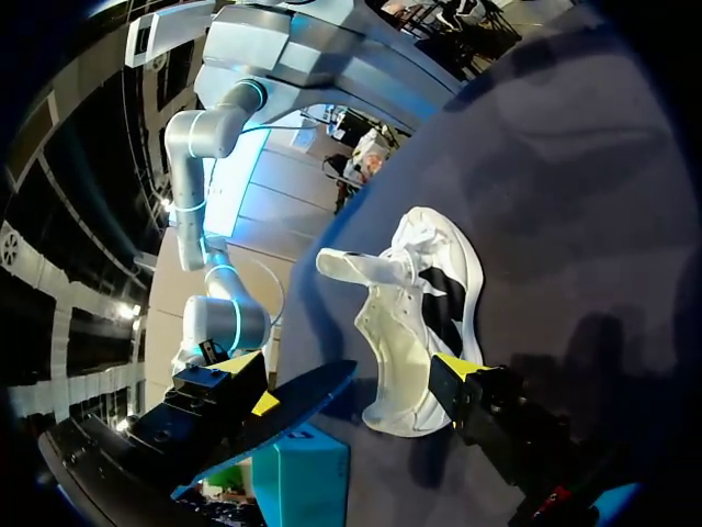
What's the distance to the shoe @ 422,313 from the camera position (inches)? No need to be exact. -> 8 inches.
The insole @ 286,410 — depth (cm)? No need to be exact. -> 14 centimeters.
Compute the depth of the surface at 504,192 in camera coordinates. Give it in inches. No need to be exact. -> 9 inches.
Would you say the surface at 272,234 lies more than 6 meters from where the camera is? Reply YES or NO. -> NO.
